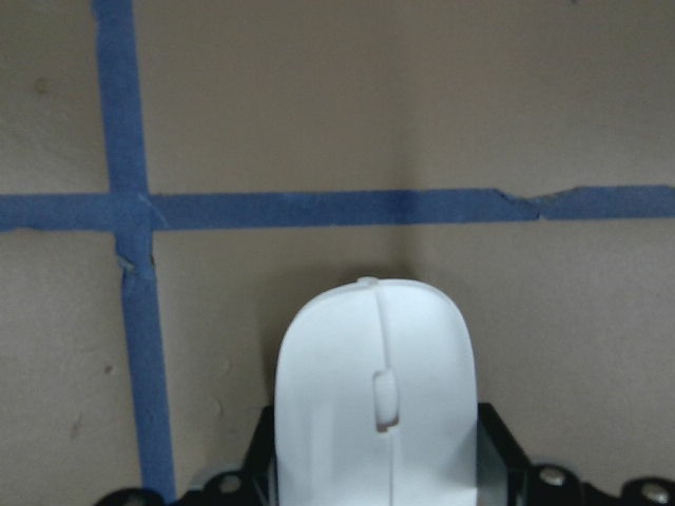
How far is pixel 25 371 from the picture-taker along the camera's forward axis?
14.1 cm

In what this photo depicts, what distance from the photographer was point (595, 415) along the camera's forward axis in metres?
0.164

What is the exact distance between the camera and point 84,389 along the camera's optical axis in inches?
5.66

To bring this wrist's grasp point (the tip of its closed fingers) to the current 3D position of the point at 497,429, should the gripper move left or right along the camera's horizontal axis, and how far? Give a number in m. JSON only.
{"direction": "right", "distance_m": 0.031}

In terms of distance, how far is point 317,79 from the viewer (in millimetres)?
131

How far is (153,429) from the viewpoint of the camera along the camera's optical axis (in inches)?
5.87

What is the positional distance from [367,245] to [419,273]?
0.018 m

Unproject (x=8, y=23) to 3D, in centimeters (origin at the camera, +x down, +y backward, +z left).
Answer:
(-5.7, -12.0, 8.2)

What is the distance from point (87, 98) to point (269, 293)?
0.230ft

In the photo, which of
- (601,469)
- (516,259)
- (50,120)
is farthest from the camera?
(601,469)

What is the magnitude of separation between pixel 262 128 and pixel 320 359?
2.51 inches

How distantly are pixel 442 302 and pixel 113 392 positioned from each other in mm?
100

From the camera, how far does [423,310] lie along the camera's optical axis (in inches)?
5.22

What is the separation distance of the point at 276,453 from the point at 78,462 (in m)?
0.067

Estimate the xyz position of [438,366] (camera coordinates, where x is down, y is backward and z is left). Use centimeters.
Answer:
(3.1, -13.3, -2.7)

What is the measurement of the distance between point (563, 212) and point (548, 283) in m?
0.022

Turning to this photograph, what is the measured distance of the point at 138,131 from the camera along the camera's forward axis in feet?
0.423

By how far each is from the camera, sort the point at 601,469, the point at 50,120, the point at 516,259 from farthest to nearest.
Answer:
1. the point at 601,469
2. the point at 516,259
3. the point at 50,120

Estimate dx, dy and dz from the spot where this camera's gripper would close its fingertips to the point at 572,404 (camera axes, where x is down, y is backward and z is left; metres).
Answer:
(-0.007, -0.002, -0.065)

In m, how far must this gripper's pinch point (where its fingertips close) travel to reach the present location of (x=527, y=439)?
0.051

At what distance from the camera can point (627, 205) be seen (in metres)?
0.148

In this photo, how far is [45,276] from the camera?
0.135 m

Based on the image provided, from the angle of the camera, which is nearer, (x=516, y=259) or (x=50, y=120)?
(x=50, y=120)

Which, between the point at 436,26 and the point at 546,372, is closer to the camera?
the point at 436,26

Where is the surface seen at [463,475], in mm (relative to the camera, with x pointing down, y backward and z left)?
(61, -134, -34)

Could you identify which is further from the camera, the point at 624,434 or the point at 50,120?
the point at 624,434
